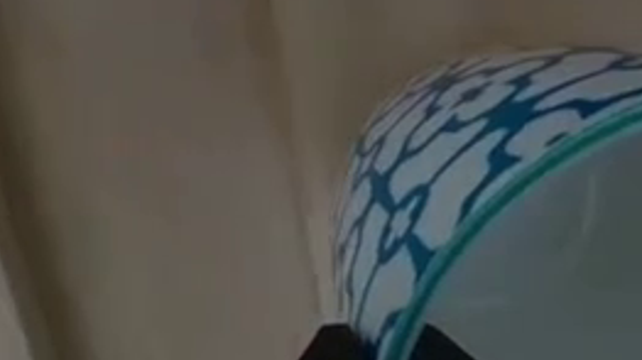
Input: Check whether the distance from the camera to the surface at 395,20 is below 50 cm.
Output: Yes.
Input: what is distance between the surface at 265,55 and the surface at 395,20
Roughly is fine.
Output: 3 cm.
Input: I need the actual distance from the surface at 13,175 to the surface at 314,72, not the on-screen one. Roughly is fine.
Output: 8 cm.
Input: distance the surface at 388,8 and the surface at 77,96
Roughly is fine.
Output: 8 cm.
Input: Depth estimate for the surface at 265,55, please. Roughly is fine.
Output: 21 cm.
Input: Estimate the camera's range to the surface at 246,184. Roughly is fine.
Output: 22 cm.
Input: Can you tell how far the surface at 388,8 is from the camera? Roughly is fine.
Output: 21 cm.
